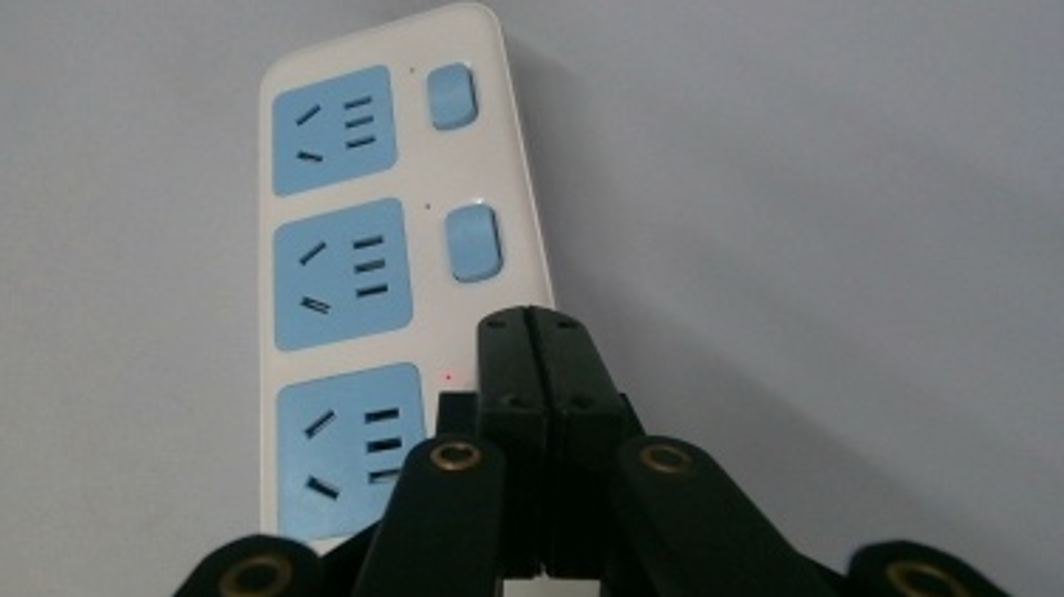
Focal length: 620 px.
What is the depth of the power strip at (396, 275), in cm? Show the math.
Physical size ≈ 7.0 cm
Endpoints: (261, 275), (547, 275)
Size in the image = 547 - 261 = 286 px
Depth = focal length · physical size / size in the image = 620 · 7.0 / 286 = 15.2 cm
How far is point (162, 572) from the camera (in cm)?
16.3
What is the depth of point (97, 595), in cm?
16.5
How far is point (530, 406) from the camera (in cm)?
7.5
